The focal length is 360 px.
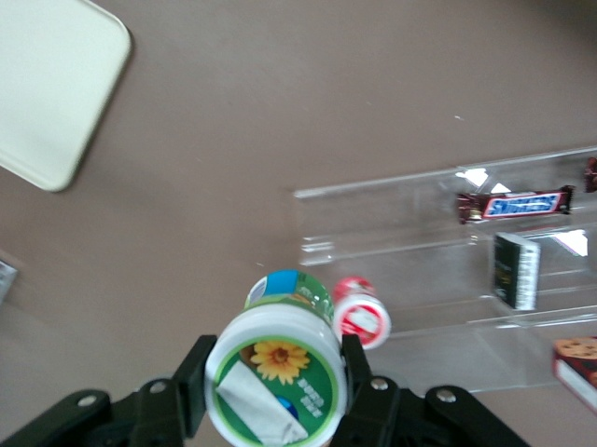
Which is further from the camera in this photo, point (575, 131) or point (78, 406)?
point (575, 131)

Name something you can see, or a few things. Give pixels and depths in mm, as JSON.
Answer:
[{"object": "green gum", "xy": [276, 378], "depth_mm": 130}]

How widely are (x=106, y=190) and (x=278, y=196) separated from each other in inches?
10.06

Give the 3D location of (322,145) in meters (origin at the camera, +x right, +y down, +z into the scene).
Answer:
(0.027, -0.110, 0.505)

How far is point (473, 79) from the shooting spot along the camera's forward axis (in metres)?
0.48

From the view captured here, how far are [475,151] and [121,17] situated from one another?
0.52 m

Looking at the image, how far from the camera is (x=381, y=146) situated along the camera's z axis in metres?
0.50

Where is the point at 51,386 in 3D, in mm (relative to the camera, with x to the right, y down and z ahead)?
(-414, 269, 587)

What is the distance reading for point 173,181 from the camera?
0.52 m

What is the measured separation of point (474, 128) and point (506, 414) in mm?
445

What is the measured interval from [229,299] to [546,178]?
488 mm

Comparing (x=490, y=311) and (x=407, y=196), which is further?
(x=407, y=196)

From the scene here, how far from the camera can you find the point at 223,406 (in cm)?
13.1

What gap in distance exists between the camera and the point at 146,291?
55.2 centimetres

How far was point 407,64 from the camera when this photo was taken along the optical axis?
48.3 centimetres

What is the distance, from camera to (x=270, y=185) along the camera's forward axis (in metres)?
0.52

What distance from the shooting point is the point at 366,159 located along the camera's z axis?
19.89 inches
